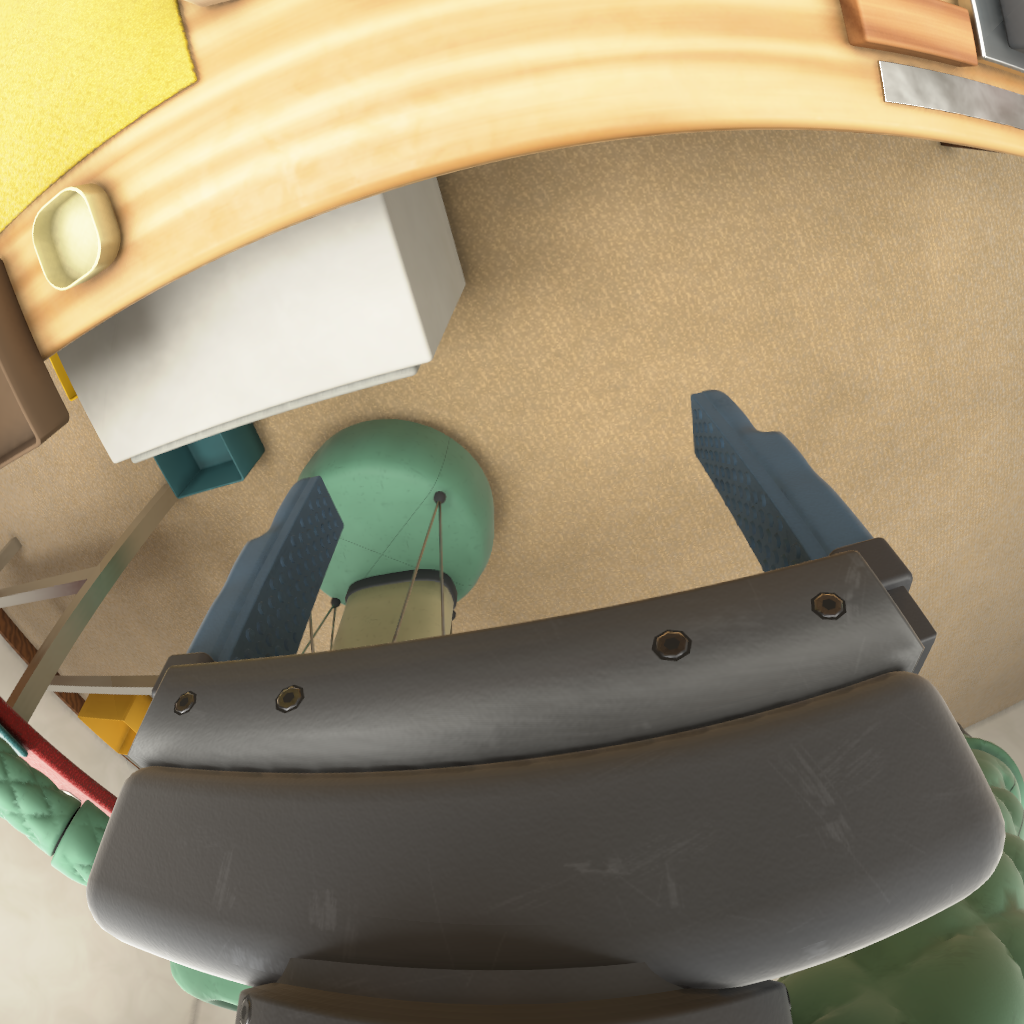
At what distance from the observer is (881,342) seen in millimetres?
1109

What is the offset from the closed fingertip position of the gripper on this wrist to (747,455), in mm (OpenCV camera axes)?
(54, 2, -43)

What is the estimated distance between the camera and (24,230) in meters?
0.319

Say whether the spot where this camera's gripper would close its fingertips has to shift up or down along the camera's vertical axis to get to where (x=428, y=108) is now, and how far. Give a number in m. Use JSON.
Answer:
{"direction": "up", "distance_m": 0.287}

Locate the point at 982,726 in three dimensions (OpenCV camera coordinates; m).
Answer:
(3.359, 1.531, 2.461)

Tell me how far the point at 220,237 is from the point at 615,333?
0.938 m

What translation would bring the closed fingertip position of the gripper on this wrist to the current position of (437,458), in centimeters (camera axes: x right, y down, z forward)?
(-16.7, -10.6, 102.5)

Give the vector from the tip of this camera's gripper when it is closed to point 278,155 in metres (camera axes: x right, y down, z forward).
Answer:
(-0.184, -0.269, 0.171)

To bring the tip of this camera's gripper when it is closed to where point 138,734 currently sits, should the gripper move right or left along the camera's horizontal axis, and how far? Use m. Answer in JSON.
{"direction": "left", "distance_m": 0.056}

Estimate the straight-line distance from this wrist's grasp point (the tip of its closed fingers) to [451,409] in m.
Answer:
1.140

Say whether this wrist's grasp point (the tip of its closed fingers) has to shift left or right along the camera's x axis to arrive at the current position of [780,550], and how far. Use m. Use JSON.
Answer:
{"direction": "right", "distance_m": 0.055}

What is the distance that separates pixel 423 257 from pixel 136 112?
1.529ft

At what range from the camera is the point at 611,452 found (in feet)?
4.351

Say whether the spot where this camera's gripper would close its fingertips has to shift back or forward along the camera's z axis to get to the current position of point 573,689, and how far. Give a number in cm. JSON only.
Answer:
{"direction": "back", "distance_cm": 9.5}

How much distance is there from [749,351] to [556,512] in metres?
0.666

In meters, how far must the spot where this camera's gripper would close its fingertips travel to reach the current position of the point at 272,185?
0.365

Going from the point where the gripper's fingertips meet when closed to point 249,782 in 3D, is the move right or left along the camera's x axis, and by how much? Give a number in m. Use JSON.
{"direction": "left", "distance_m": 0.031}

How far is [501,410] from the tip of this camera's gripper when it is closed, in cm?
113.2

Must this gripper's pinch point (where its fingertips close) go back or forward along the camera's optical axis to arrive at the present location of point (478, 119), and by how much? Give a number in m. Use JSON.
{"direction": "forward", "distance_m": 0.164}

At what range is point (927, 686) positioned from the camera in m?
0.043
